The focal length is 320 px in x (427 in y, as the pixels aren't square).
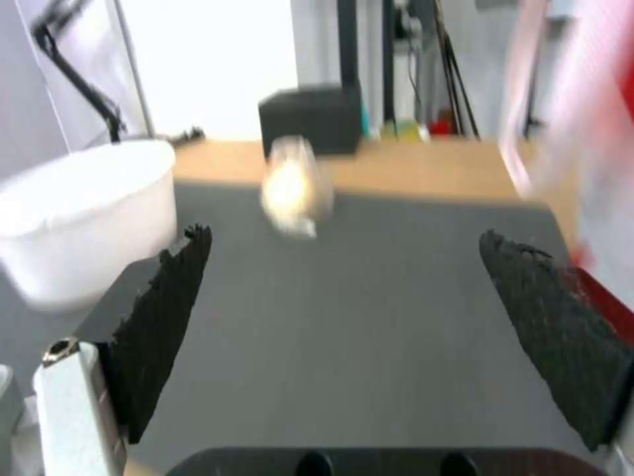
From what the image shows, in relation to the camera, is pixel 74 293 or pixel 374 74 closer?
pixel 74 293

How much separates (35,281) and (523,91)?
489 millimetres

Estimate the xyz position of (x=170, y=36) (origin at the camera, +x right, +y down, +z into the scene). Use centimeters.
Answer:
(-40.6, -41.8, 88.1)

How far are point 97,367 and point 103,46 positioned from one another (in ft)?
3.58

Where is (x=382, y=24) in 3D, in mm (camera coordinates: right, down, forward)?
(268, -664, 1320)

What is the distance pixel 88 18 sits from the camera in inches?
34.46

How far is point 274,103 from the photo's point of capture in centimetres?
66.3

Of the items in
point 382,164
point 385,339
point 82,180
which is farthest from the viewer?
point 382,164

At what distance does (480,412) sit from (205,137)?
89.0cm

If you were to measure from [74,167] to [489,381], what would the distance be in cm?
58.5

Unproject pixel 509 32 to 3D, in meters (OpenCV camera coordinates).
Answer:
(1.466, -1.180, 2.423)

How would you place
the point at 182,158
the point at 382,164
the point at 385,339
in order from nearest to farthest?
the point at 385,339 → the point at 382,164 → the point at 182,158

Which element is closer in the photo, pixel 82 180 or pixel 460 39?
pixel 82 180

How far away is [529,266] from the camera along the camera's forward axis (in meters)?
0.10

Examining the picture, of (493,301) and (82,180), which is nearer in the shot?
(493,301)

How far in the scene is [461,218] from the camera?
0.44 meters

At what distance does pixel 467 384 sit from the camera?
0.839 ft

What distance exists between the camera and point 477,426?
0.23 metres

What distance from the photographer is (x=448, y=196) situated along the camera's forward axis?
48.6 centimetres

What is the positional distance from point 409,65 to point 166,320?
6.241ft

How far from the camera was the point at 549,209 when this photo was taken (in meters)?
0.42

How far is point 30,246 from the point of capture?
1.083ft

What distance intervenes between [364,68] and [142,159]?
0.98 metres
